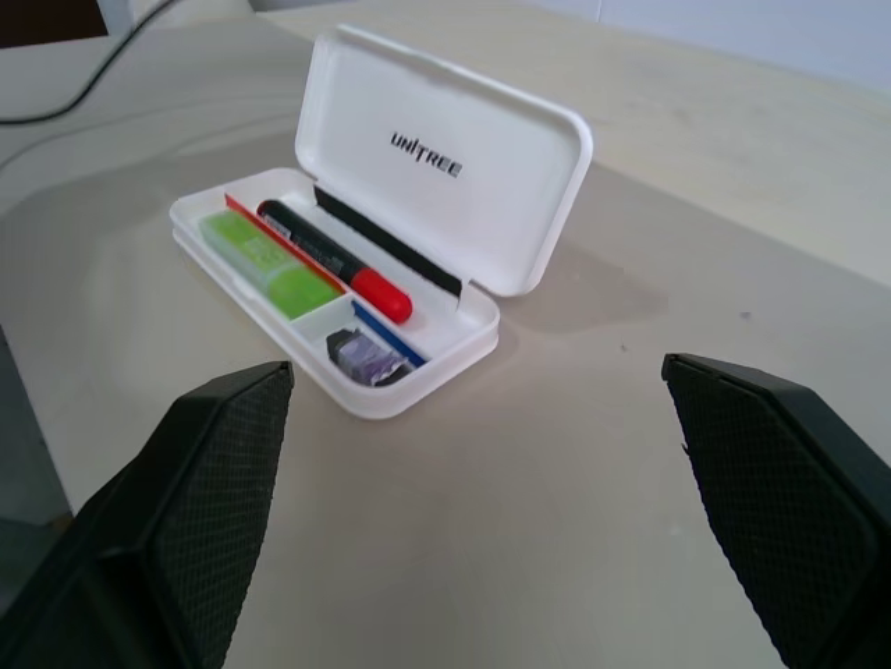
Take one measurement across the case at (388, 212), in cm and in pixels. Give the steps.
Real size ≈ 15.5 cm
Opposite edges: (277, 341), (502, 83)
Apparent size = √((502 − 277)² + (341 − 83)²) = 342 px
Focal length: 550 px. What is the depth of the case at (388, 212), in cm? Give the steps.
Distance = focal length × real size / apparent size = 550 × 15.5 / 342 = 24.9 cm
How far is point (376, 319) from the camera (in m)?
0.253
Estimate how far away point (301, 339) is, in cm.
23.6
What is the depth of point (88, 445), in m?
0.210
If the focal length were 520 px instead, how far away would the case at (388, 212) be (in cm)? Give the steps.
Distance = focal length × real size / apparent size = 520 × 15.5 / 342 = 23.6 cm
